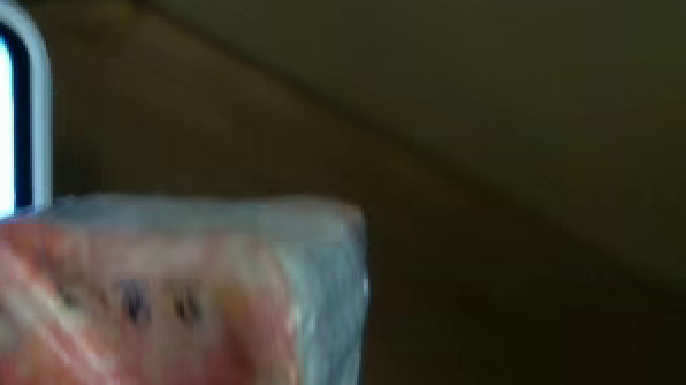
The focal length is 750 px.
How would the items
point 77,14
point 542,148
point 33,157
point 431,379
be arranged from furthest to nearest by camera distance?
1. point 542,148
2. point 431,379
3. point 77,14
4. point 33,157

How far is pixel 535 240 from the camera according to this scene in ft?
1.684

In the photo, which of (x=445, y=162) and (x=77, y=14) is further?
(x=445, y=162)

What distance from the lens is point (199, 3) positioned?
371 mm

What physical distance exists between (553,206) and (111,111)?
301 mm

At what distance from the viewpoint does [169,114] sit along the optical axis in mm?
353

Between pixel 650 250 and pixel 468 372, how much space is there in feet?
0.626

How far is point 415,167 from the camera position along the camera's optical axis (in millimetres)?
456

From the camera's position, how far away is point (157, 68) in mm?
355

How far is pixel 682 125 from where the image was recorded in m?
0.427

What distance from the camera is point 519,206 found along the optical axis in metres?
0.509

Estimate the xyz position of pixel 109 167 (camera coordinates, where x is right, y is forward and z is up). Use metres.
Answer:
(-0.104, 0.323, 0.011)

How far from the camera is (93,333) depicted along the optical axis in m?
0.097

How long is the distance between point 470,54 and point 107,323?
31.9cm

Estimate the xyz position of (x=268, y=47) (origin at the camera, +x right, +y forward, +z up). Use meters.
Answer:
(-0.040, 0.395, 0.075)

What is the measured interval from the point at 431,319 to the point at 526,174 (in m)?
0.114

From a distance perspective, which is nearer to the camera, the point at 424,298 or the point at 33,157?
the point at 33,157

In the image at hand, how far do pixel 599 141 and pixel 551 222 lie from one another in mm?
94

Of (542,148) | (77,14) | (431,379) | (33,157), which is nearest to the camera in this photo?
(33,157)

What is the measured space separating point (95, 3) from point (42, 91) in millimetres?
127

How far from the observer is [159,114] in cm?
34.9

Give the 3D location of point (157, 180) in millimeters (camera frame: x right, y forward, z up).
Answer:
(-85, 336, 5)

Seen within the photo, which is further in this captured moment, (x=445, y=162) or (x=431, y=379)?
(x=445, y=162)
